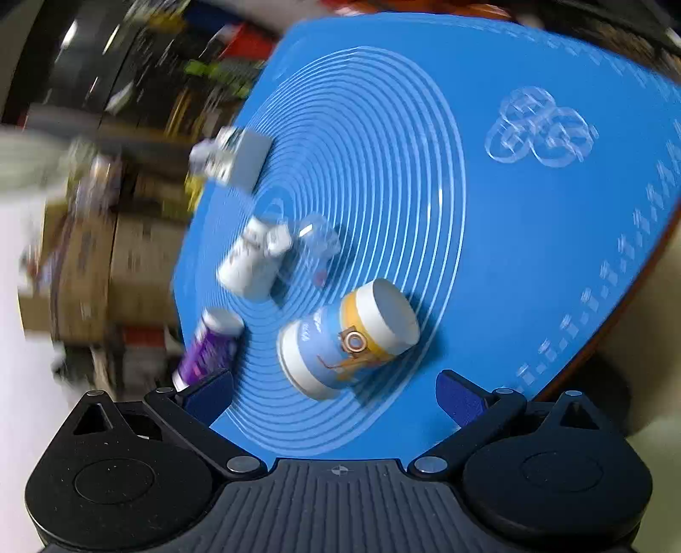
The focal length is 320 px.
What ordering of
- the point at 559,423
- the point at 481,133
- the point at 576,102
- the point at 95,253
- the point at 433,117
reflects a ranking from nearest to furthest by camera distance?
the point at 559,423
the point at 576,102
the point at 481,133
the point at 433,117
the point at 95,253

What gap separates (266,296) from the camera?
35.1 centimetres

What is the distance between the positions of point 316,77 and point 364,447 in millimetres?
419

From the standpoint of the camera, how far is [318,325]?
20.3cm

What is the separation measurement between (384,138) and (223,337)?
28.9 cm

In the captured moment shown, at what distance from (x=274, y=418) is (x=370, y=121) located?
0.312m

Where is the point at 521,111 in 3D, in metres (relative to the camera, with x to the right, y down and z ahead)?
(0.119, -0.122, 0.154)

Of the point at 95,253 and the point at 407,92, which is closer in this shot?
the point at 407,92

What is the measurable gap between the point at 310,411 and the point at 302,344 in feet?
0.327

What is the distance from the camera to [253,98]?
1.611ft

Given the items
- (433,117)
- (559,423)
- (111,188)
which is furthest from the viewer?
(111,188)

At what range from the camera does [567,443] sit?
52 millimetres

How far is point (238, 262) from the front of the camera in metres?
0.317

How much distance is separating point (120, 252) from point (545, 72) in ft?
4.376

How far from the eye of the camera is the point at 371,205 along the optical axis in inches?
9.72

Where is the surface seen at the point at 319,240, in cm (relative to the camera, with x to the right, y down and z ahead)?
(-1.7, -5.1, 26.9)

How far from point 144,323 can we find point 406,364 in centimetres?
129.5

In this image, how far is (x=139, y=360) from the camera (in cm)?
114.7

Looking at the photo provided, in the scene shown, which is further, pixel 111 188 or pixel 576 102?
pixel 111 188

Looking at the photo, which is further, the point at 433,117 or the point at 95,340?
the point at 95,340

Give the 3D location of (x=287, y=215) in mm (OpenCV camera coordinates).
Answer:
(-57, -93, 340)

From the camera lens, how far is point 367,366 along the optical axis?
195 millimetres

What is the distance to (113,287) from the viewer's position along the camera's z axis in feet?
3.136
